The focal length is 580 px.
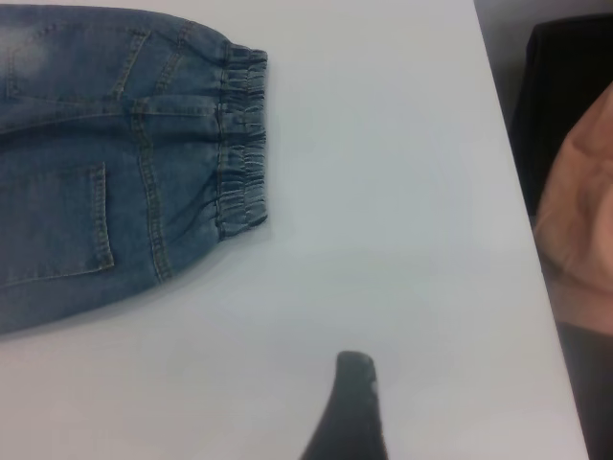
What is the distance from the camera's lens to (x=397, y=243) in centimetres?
47.2

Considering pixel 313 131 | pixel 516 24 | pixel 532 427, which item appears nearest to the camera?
pixel 532 427

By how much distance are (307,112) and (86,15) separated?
24.9cm

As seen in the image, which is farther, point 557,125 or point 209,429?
point 557,125

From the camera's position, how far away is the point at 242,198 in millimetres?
492

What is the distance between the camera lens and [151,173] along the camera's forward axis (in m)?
0.509

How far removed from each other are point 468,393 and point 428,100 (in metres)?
0.285

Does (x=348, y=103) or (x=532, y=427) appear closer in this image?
(x=532, y=427)

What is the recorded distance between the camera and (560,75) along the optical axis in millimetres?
742

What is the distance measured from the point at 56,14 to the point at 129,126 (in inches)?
7.06

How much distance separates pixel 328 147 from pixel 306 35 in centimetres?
15.6

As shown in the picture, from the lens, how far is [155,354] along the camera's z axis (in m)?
0.423

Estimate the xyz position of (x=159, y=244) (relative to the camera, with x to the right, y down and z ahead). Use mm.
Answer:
(-114, 8, 469)

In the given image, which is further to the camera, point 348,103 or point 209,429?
point 348,103

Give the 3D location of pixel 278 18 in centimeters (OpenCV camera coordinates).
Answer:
(-2.5, -23.3, 63.1)

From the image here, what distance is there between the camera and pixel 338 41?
23.99 inches

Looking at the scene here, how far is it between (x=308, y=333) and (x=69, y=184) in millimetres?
248

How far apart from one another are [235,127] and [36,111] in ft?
0.587

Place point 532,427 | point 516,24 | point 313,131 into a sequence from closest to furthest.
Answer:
point 532,427, point 313,131, point 516,24

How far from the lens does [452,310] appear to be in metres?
0.438

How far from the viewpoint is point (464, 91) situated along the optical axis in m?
0.565

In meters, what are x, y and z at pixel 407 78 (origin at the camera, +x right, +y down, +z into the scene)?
(0.105, -0.155, 0.577)

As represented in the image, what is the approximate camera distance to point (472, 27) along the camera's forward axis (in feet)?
2.031
